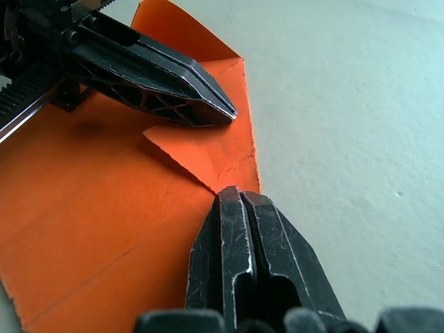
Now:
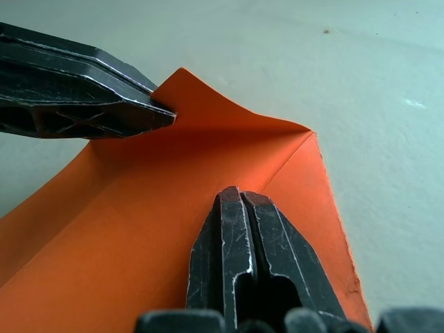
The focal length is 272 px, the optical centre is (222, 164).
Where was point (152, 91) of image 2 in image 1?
moved
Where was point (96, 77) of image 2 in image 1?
moved
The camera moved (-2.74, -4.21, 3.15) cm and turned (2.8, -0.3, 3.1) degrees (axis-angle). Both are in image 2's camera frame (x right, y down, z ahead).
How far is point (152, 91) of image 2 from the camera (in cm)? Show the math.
In image 1: it moved, so can't triangulate
Depth ≈ 10.8 cm
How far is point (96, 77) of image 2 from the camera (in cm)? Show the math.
In image 1: it moved, so can't triangulate
Depth ≈ 8.9 cm
